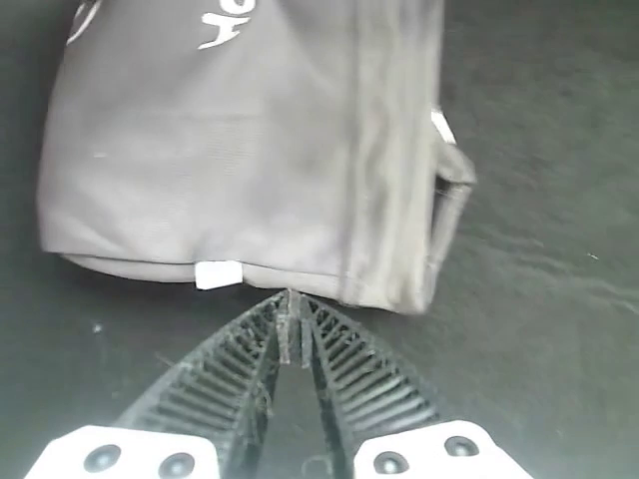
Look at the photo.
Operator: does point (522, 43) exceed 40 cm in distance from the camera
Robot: nope
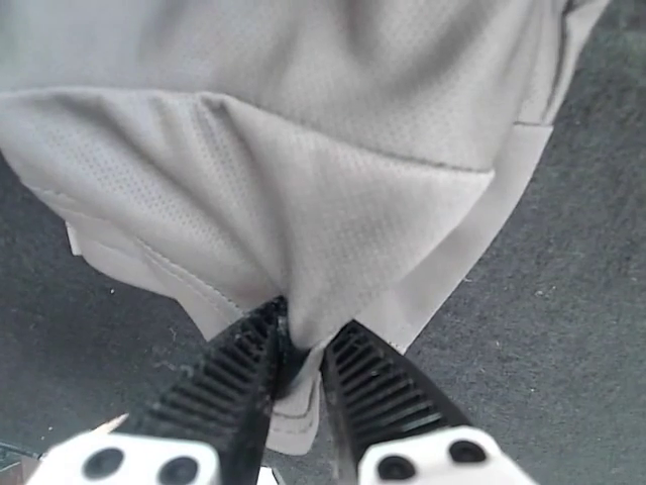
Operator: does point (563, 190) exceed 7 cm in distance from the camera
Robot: yep
